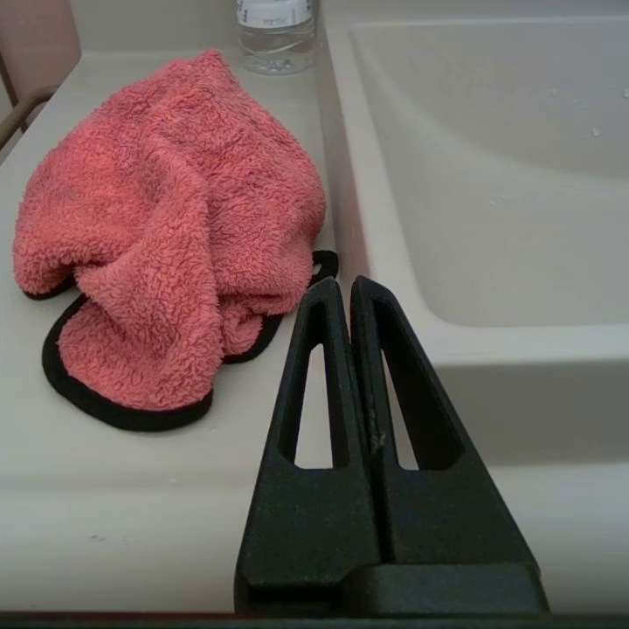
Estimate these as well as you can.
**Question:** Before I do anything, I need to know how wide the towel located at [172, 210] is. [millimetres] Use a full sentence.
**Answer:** In reality, the towel located at [172, 210] is 151 mm wide.

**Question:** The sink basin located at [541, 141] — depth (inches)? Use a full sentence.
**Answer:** Looking through the camera, the sink basin located at [541, 141] is about 18.2 in away.

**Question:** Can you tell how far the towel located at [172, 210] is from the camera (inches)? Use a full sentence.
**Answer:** Looking through the camera, the towel located at [172, 210] is about 8.4 in away.

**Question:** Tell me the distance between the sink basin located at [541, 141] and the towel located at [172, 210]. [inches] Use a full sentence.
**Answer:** Measured in 3D, the distance from the sink basin located at [541, 141] to the towel located at [172, 210] is 14.4 in.

